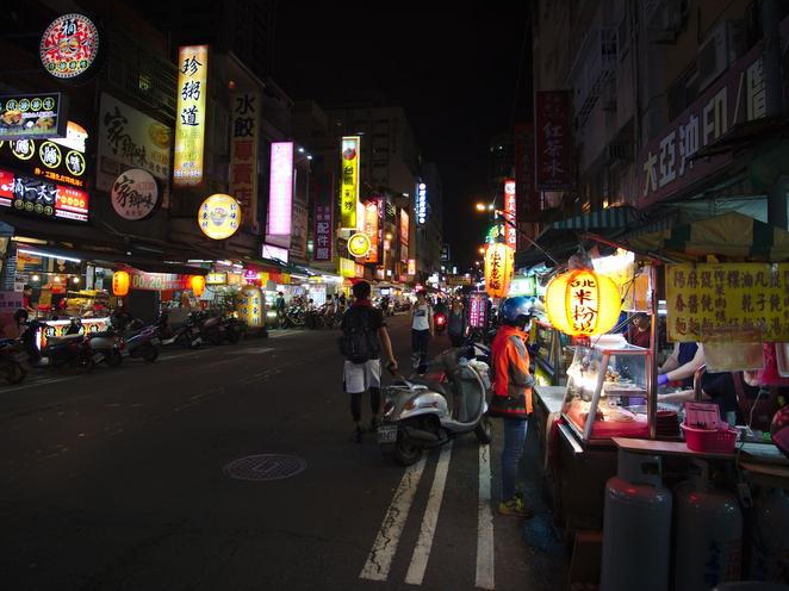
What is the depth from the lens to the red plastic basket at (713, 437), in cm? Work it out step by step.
Edge pixels: (684, 438), (736, 438)
Real span across the view ≈ 35.6 cm
Span in pixels = 736 − 684 = 52 px
Focal length ≈ 530 px
Distance = focal length × real span / span in pixels = 530 × 35.6 / 52 = 362.8 cm
